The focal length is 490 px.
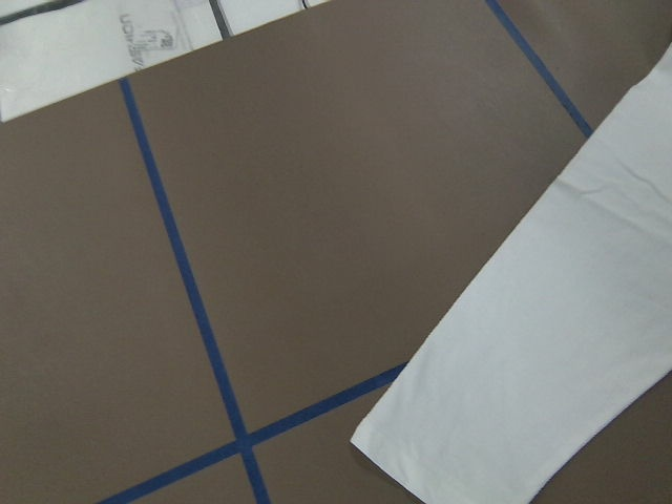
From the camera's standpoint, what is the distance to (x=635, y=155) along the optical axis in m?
0.440

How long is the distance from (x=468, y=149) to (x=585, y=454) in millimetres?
268

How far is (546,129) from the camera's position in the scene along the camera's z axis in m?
0.453

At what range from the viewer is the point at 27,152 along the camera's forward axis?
46.4cm

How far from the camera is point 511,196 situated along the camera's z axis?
432 millimetres

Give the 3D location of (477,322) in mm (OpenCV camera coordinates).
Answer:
(114, 55, 397)

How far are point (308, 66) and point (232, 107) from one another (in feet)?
0.282

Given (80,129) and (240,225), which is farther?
(80,129)

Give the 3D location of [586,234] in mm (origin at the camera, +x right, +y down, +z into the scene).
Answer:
(214, -17, 418)

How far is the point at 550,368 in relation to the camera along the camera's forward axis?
38.4 cm

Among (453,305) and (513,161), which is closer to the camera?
(453,305)

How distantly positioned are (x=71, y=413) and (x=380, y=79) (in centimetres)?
40.0

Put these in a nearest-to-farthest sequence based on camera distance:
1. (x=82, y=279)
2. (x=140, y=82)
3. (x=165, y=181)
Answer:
1. (x=82, y=279)
2. (x=165, y=181)
3. (x=140, y=82)

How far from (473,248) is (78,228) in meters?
0.349

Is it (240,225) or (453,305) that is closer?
(453,305)

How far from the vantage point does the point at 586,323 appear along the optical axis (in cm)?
39.4

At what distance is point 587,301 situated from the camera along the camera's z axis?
39.9cm

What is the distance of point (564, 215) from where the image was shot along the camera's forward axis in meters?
0.424

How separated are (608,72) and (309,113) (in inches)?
11.50

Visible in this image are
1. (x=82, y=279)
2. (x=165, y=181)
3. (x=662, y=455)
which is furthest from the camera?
(x=165, y=181)

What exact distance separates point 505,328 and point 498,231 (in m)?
0.084

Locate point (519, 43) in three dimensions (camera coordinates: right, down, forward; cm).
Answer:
(18.2, -21.1, 48.6)

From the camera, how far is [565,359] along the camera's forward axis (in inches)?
15.17
